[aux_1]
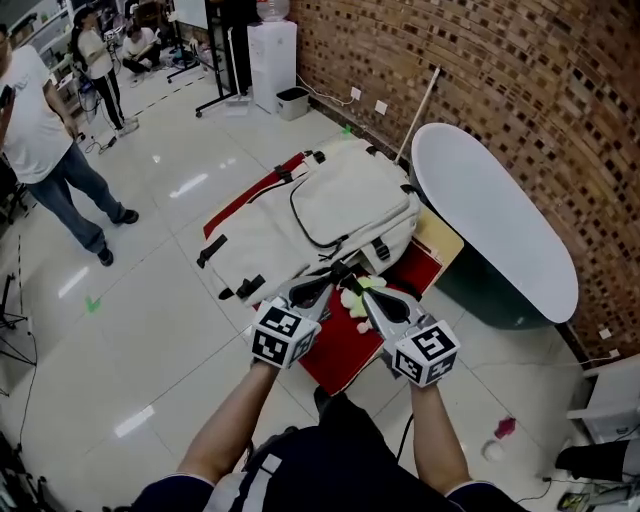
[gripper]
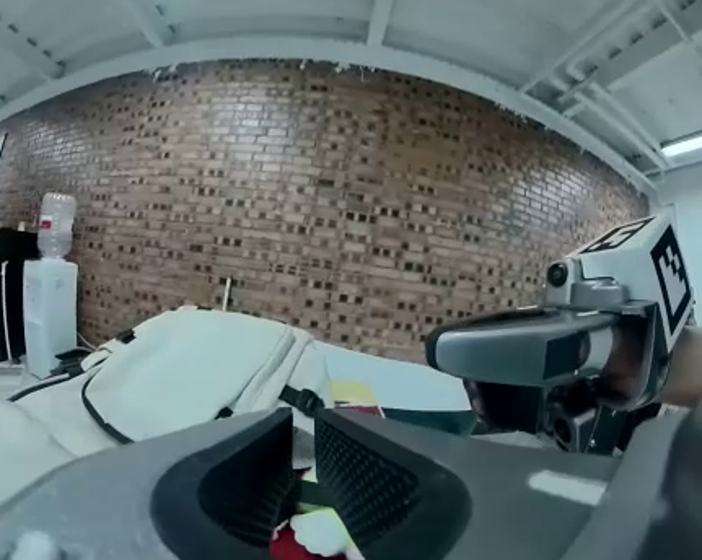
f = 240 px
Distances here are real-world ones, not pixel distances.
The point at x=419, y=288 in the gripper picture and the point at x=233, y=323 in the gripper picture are 4.2 feet apart.
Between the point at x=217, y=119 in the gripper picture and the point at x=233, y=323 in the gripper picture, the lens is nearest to the point at x=233, y=323 in the gripper picture.
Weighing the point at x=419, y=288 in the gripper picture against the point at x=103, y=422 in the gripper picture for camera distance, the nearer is the point at x=103, y=422 in the gripper picture.
